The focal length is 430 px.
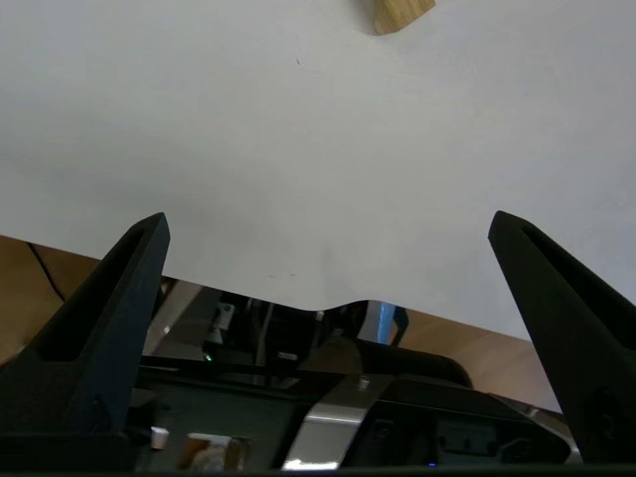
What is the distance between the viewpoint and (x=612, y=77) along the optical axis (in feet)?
1.15

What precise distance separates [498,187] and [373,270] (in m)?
0.12

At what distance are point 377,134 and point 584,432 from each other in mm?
255

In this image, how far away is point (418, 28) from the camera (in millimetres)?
294

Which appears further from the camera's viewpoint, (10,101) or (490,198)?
(490,198)

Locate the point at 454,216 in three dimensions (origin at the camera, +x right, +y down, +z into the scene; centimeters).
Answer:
(11.2, -1.8, 35.6)

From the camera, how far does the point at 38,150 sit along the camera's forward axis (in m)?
0.26

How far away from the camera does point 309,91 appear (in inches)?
11.37

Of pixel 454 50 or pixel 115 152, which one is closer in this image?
pixel 115 152

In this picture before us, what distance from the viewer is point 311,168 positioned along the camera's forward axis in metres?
0.31

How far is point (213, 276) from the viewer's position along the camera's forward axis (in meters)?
0.32

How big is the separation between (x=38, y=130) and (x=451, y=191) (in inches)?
11.54

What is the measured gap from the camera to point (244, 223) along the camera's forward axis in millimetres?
309

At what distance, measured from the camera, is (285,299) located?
0.34m

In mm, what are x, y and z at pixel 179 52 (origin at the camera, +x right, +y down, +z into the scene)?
(-85, -114, 260)

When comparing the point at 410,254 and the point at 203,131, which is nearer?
the point at 203,131

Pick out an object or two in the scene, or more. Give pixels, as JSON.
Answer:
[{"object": "arched block", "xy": [401, 14]}]

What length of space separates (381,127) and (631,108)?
225mm
